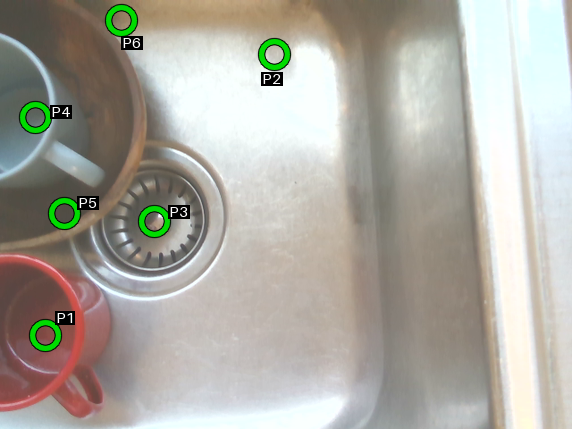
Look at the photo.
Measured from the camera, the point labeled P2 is 429 mm away.
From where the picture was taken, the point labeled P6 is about 427 mm away.
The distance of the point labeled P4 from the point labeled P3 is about 113 mm.
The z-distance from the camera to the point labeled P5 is 401 mm.
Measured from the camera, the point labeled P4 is 401 mm away.
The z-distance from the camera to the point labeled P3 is 420 mm.
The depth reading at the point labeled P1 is 395 mm.
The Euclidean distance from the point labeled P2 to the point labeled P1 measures 272 mm.
